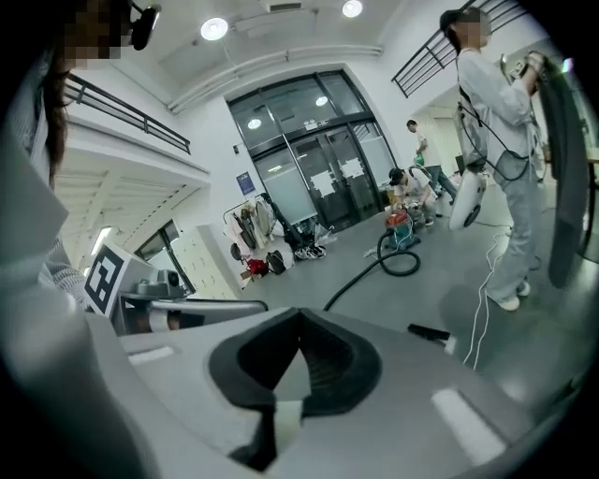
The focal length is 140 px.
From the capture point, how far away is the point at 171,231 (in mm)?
3371

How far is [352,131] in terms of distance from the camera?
3.072 meters

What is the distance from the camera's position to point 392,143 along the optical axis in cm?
299.5

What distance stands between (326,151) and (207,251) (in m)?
3.653

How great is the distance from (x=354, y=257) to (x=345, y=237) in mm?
1068

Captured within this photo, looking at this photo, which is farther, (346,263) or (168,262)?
(168,262)

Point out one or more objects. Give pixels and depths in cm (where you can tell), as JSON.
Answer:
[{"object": "nozzle", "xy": [431, 331]}, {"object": "vacuum canister", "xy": [403, 223], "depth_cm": 140.8}]

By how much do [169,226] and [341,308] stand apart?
488.5cm

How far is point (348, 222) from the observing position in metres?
3.566

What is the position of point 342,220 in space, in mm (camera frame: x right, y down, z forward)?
(1097, -461, 3546)

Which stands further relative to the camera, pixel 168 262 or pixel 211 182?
pixel 168 262

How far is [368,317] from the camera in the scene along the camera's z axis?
0.938 metres

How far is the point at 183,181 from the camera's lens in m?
2.115

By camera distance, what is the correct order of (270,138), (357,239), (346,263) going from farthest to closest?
(270,138) → (357,239) → (346,263)

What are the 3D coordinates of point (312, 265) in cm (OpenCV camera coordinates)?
(21.3, 46.6, 238.1)

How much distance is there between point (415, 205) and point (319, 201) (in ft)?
7.193

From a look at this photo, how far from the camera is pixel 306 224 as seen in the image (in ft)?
11.541

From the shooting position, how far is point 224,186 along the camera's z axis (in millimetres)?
2906
